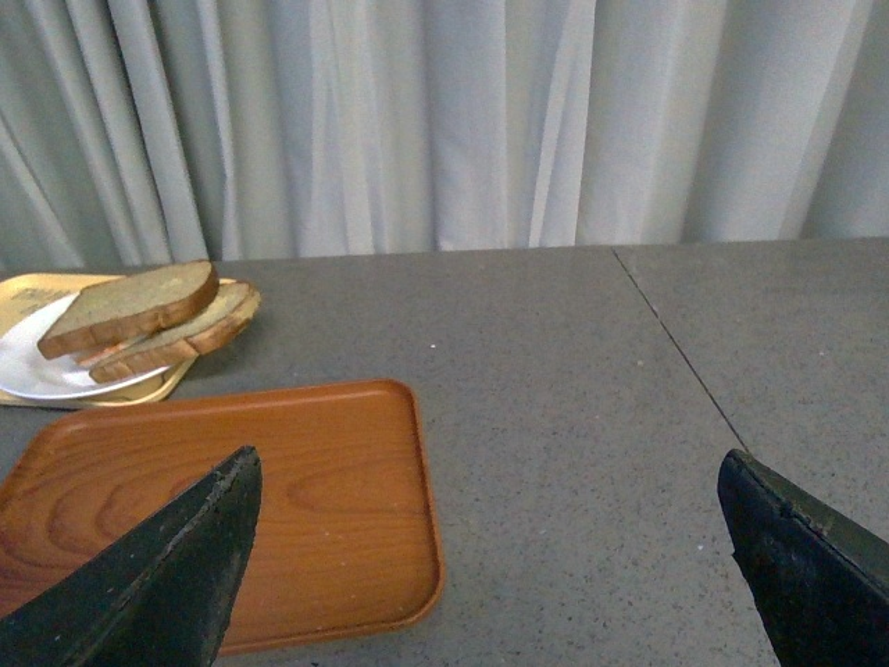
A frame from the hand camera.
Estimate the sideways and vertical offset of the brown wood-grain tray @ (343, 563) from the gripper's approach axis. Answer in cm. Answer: 7.2 centimetres left, 22.4 centimetres down
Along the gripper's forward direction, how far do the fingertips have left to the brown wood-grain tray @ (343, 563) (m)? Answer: 0.153 metres
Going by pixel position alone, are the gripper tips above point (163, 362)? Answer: no
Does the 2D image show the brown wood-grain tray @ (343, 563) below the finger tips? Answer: yes
